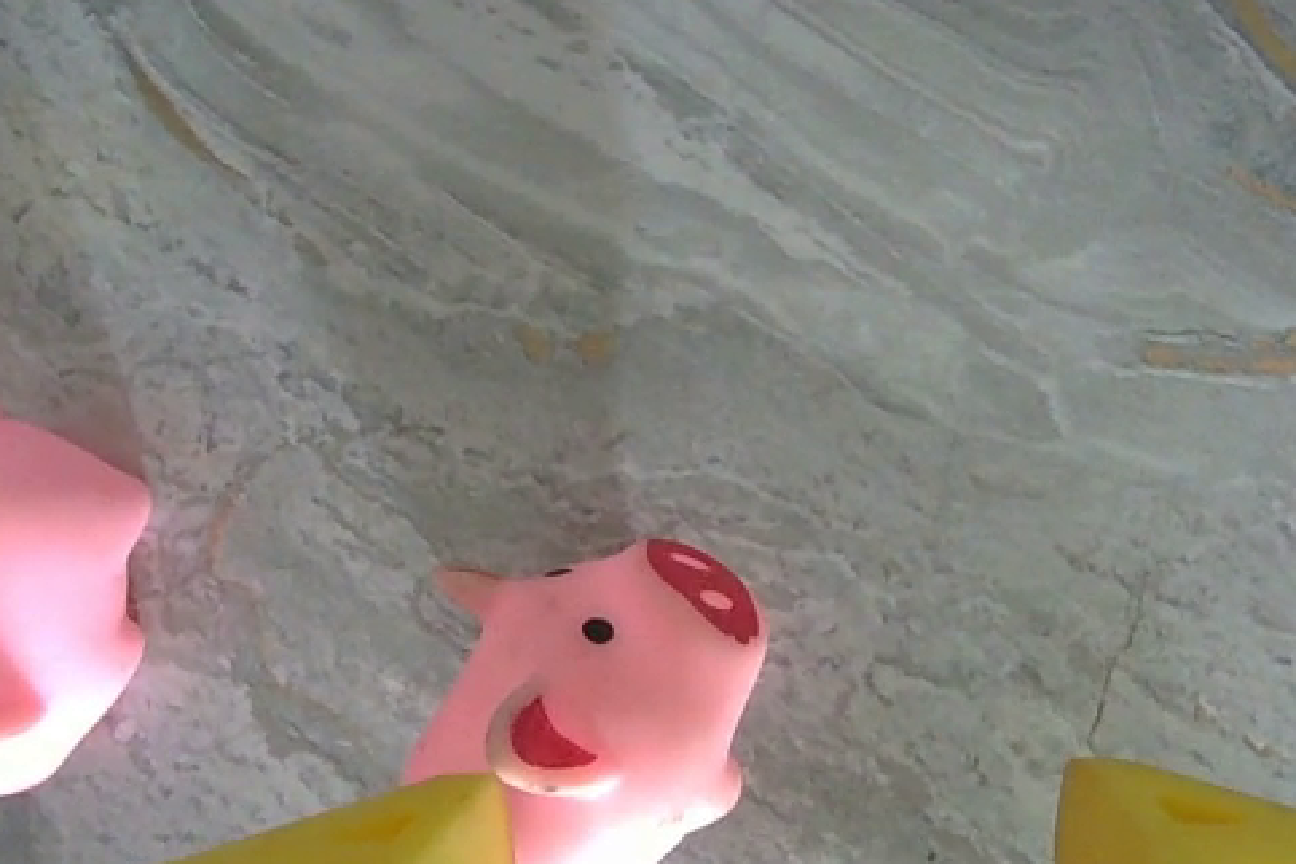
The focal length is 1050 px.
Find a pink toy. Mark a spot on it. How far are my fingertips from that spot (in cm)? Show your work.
Where the fingertips would meet: at (785, 819), depth: about 9.3 cm
Pink toy: at (28, 527), depth: about 11.6 cm
Ahead = object depth - fingertip depth = 11.6 - 9.3 = 2.3 cm
Right of the fingertips: about -8.5 cm
Down from the fingertips: about -2.4 cm
Distance = sqrt(ahead^2 + right^2 + down^2) = sqrt(2.3^2 + (-8.5)^2 + (-2.4)^2) = 9.1 cm
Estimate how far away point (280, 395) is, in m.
0.134
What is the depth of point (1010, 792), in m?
0.125
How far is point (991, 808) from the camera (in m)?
0.125
